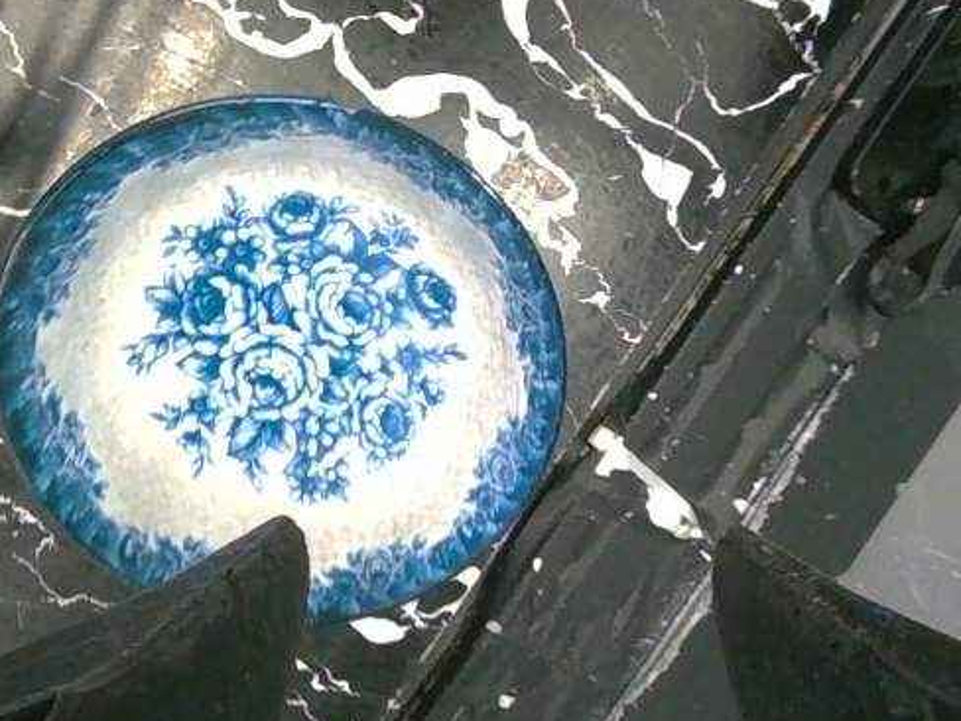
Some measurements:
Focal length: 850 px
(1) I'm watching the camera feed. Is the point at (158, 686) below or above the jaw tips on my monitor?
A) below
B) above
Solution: A) below
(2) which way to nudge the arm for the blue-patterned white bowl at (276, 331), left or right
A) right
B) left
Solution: B) left
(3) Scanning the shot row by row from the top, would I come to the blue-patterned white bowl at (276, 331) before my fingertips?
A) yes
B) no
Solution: A) yes
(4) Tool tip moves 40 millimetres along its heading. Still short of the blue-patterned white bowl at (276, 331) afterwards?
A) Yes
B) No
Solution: A) Yes
